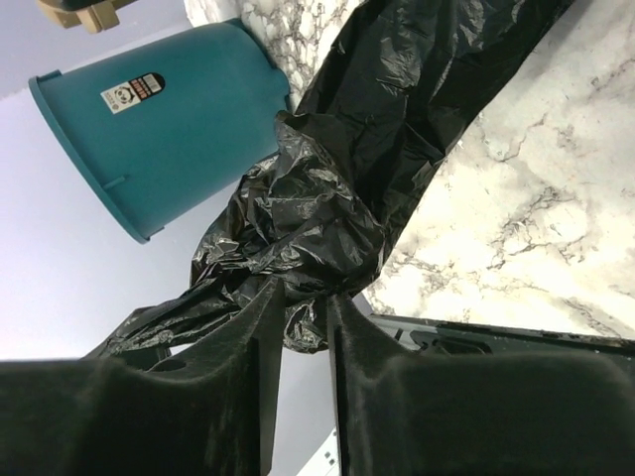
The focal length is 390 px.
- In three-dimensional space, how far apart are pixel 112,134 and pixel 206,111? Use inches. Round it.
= 4
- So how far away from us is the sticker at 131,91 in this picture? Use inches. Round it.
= 17
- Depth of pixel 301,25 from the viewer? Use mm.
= 408
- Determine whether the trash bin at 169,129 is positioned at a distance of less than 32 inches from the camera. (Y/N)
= Y
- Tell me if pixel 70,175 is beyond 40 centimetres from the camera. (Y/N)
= Y
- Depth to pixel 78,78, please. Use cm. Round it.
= 44
